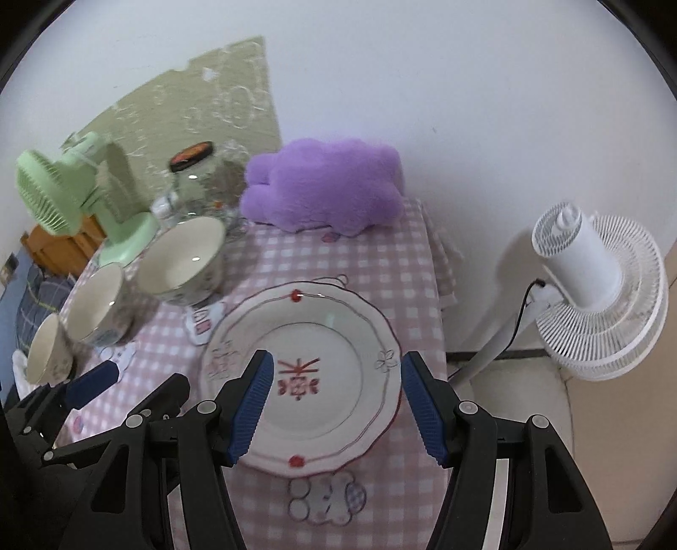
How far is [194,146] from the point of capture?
0.962ft

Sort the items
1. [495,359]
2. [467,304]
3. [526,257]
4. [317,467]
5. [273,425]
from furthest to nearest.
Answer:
[495,359] → [467,304] → [526,257] → [273,425] → [317,467]

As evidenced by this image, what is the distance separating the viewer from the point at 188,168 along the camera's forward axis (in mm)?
273

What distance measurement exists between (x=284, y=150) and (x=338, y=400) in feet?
1.04

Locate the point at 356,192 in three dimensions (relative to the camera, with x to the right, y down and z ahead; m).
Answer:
(0.024, -0.118, 0.300)

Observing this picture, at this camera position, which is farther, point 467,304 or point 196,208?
point 467,304

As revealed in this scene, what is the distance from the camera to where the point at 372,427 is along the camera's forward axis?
0.17m

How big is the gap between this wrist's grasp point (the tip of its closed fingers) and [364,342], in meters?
0.10

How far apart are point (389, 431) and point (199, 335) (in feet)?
0.74

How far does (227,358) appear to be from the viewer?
0.22 meters

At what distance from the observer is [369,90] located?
0.27m

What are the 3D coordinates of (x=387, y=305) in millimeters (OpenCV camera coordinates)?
(53, 16, 268)

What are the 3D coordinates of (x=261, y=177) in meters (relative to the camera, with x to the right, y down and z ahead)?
(-0.109, -0.164, 0.343)

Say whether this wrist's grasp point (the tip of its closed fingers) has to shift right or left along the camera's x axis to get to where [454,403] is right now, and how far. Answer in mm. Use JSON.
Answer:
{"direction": "right", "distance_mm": 40}

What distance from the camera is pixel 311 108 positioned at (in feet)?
0.99

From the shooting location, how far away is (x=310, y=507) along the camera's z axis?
0.15m

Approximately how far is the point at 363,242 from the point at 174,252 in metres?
0.25

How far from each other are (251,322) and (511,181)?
0.44m

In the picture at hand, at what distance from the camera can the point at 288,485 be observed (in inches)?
6.59

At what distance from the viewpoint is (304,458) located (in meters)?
0.16

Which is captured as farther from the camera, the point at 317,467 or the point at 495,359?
the point at 495,359

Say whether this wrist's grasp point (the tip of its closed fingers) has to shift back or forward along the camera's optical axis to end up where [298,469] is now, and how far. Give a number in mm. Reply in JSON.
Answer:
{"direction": "forward", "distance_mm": 23}

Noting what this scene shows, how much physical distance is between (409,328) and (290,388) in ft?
0.42

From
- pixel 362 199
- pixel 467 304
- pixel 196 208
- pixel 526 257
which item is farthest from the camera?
pixel 467 304

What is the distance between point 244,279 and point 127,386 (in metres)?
0.21

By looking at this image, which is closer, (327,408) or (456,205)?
(327,408)

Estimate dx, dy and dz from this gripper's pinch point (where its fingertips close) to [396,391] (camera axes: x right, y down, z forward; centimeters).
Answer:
(4.4, 4.1, 5.4)
